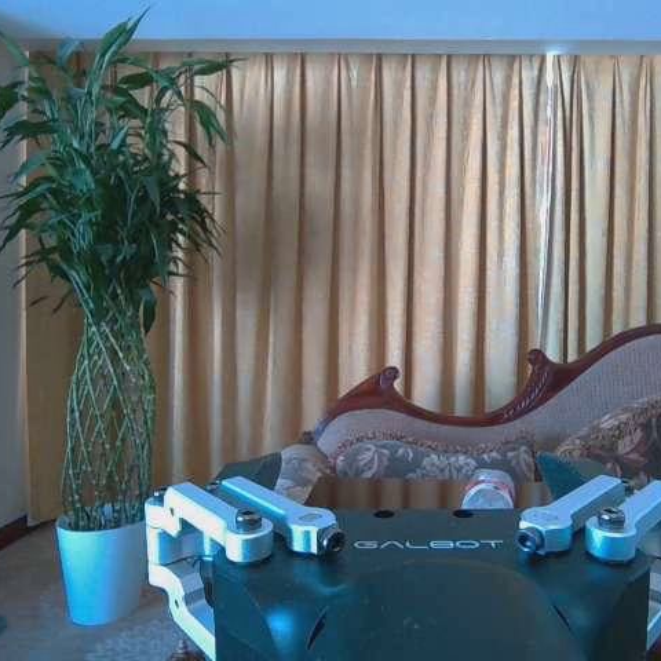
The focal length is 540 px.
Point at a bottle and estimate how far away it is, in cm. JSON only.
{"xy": [489, 489], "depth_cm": 69.8}
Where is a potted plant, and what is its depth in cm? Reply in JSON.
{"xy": [108, 207], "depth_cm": 181.1}
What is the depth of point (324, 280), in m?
2.622
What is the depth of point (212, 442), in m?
2.620
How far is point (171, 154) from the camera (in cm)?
206.2
